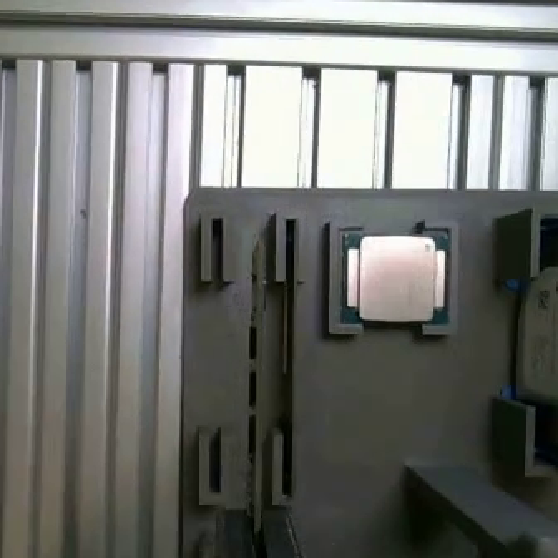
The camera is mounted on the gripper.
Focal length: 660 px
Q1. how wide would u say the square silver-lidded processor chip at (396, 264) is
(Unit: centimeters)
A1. The square silver-lidded processor chip at (396, 264) is approximately 3.8 cm in width.

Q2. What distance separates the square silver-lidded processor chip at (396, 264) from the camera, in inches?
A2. The estimated depth of the square silver-lidded processor chip at (396, 264) from the camera is 12.8 in.

